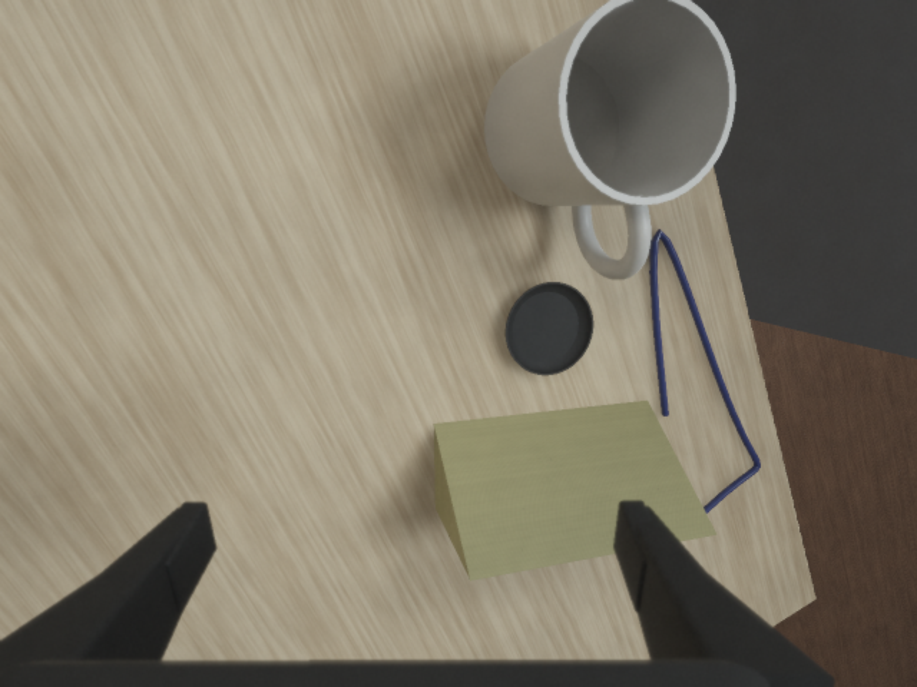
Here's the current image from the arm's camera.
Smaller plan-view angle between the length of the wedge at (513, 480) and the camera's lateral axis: 0°
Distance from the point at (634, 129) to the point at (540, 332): 11.9 centimeters
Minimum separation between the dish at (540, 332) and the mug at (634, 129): 2.3 centimeters
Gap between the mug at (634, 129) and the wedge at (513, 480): 9.4 centimeters
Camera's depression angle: 69°
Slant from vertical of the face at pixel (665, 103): 0°
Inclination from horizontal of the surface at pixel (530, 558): 53°
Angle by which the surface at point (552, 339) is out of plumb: 90°
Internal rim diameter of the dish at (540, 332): 5.2 centimeters
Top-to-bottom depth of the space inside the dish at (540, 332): 0.6 centimeters
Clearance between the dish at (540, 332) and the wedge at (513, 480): 2.6 centimeters
